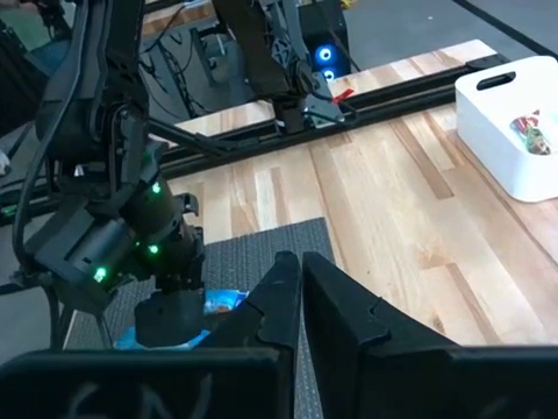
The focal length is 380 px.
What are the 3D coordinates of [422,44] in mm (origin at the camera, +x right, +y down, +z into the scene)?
(961, -1103, 2538)

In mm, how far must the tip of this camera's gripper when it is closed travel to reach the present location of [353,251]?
380

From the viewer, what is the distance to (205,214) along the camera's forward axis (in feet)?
1.94

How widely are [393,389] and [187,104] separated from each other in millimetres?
1773

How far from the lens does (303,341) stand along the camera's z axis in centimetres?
40.9

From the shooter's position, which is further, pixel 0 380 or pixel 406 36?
pixel 406 36

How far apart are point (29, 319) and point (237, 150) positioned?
5.105 ft

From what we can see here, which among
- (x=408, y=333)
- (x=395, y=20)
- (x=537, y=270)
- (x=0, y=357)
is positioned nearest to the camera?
(x=408, y=333)

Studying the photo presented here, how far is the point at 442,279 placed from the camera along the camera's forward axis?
42.5 centimetres

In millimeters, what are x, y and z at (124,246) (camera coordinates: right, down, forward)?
(-130, 31, 316)

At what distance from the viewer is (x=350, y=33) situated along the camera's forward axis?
292.3 centimetres

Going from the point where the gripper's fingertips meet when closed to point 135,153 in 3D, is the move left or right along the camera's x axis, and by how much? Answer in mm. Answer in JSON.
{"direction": "left", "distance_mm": 125}

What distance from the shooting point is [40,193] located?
717 mm

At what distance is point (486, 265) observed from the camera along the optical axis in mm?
423

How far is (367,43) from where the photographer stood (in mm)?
2726

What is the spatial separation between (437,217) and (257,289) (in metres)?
0.45

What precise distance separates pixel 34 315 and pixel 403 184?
5.805 ft

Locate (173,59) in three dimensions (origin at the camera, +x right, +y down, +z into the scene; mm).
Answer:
(-446, -633, 1587)

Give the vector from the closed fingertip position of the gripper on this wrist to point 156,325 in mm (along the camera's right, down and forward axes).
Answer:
(-119, 87, 230)

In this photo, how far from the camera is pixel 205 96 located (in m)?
2.57

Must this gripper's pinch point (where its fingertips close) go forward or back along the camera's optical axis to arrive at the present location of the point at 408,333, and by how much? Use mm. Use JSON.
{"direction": "back", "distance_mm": 46}

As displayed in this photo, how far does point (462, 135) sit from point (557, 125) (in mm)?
122

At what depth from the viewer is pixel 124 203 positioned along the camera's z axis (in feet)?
1.02

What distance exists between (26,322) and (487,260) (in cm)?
187.2

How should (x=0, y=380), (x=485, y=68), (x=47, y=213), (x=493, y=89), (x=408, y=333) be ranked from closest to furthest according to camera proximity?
1. (x=0, y=380)
2. (x=408, y=333)
3. (x=493, y=89)
4. (x=485, y=68)
5. (x=47, y=213)

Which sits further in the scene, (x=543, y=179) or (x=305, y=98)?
(x=305, y=98)

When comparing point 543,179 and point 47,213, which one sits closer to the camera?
point 543,179
